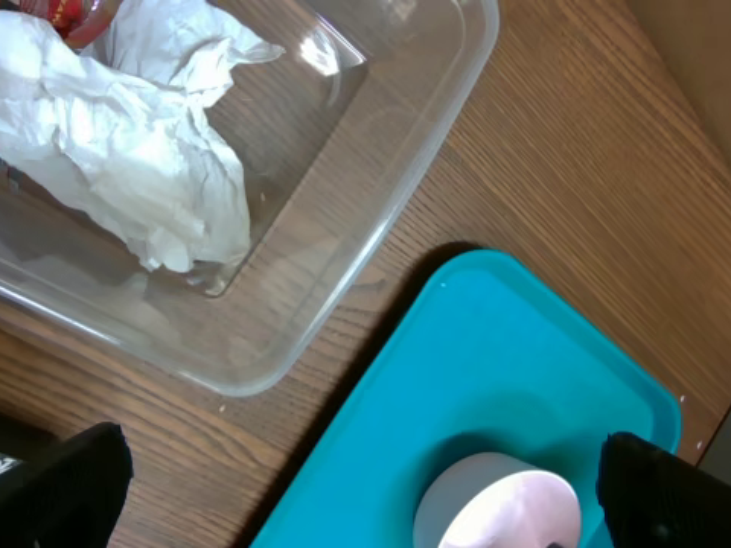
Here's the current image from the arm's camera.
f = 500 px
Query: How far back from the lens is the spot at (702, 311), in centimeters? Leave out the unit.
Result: 42.9
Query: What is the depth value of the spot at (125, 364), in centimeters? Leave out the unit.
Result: 25.6
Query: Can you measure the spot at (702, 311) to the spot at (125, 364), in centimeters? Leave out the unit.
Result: 45.4
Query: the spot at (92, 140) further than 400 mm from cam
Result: no
